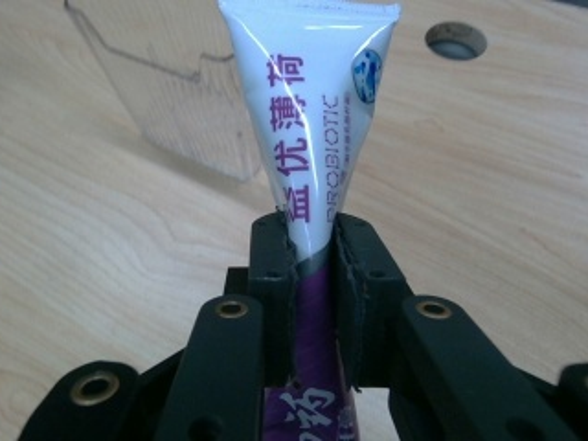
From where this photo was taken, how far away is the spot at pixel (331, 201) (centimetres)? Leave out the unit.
9
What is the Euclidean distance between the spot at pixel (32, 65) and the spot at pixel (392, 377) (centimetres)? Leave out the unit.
40
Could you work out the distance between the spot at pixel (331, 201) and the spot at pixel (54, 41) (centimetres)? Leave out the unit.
39
